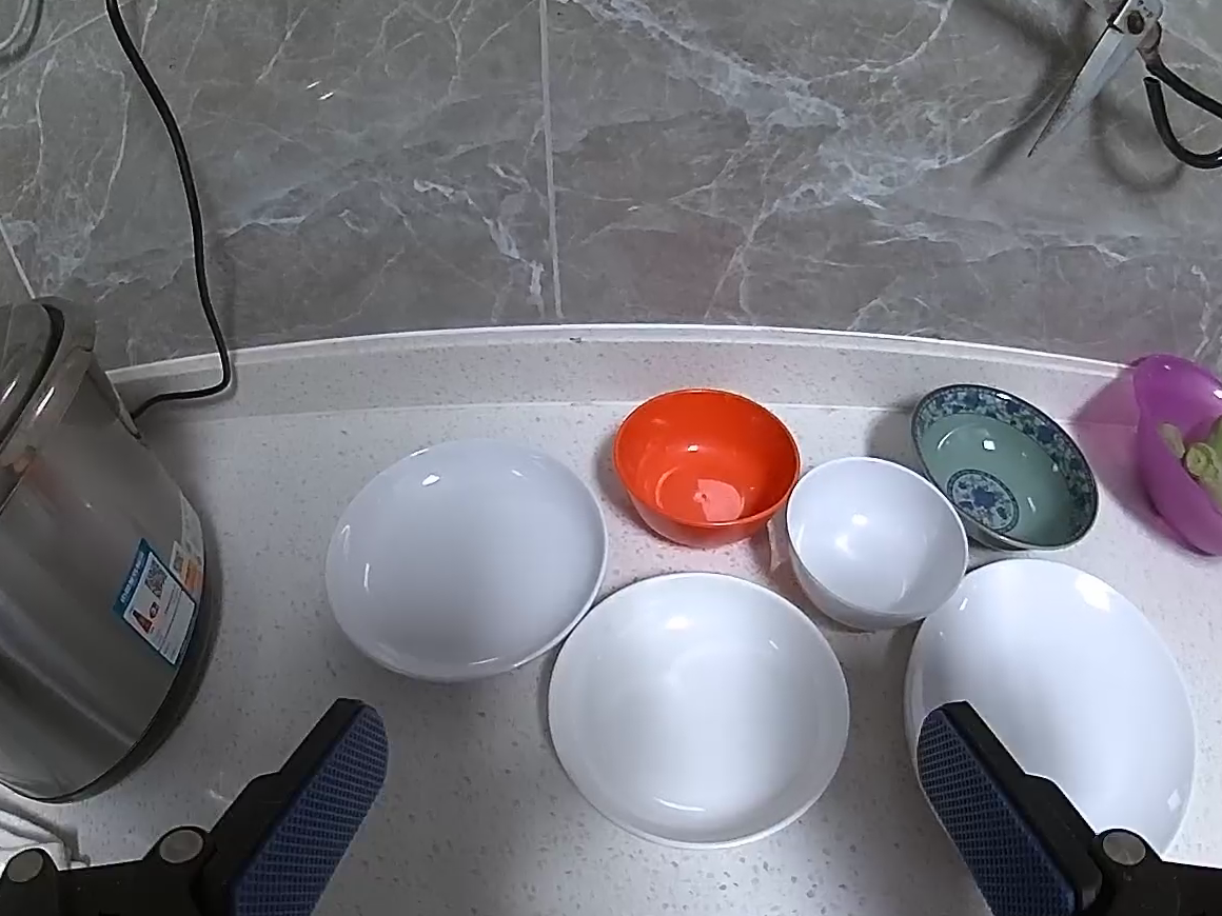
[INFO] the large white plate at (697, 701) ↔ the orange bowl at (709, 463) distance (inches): 8.0
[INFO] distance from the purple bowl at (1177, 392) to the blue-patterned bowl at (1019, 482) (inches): 10.1
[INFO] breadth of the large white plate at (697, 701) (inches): 6.5
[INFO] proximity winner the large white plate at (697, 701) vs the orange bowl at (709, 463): large white plate
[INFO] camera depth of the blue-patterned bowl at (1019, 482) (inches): 19.2
